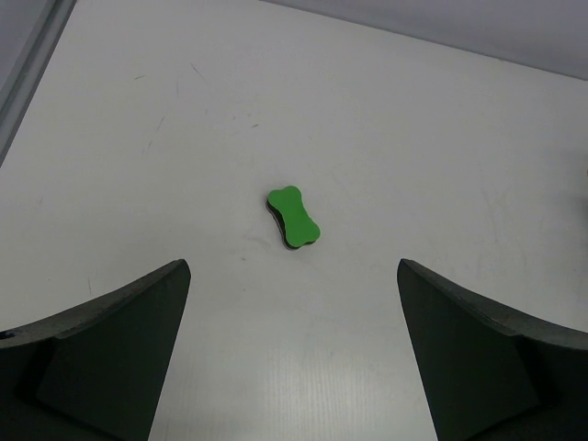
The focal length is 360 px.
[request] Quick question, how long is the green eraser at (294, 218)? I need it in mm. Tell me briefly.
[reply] The true length of the green eraser at (294, 218), not its pixel size, is 71 mm.
